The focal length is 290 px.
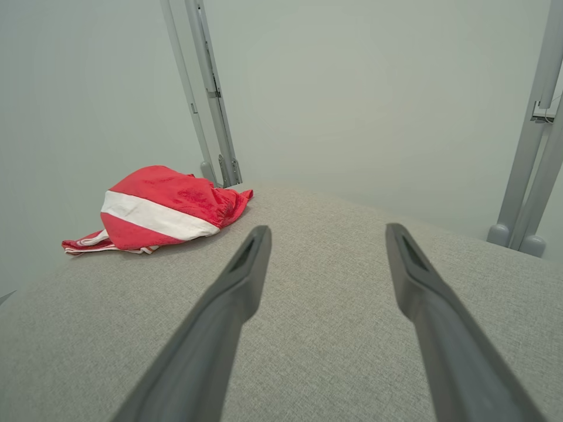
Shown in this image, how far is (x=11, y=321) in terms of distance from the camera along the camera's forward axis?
0.385 meters

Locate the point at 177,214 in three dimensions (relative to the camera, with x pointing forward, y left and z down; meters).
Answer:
(0.435, 0.145, 0.005)

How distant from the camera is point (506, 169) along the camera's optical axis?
52.6 cm

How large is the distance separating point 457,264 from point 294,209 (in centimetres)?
26.3

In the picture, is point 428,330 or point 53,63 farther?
point 53,63

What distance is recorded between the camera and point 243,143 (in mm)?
1142

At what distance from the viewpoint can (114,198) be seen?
0.492 m

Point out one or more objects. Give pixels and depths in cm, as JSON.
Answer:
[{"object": "shirt", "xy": [159, 214], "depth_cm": 43.7}]

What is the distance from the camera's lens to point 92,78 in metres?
0.877

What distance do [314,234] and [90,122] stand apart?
83.2 cm

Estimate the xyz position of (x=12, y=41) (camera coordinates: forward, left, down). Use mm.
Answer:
(751, 654, -414)

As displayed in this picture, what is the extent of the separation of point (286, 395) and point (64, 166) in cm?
96.1

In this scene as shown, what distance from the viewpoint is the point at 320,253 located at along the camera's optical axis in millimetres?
369

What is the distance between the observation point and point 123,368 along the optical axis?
11.20 inches

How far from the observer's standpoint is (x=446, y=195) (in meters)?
0.638

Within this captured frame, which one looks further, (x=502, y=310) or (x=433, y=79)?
(x=433, y=79)

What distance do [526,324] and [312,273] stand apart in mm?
214

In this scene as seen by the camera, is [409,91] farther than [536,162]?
Yes
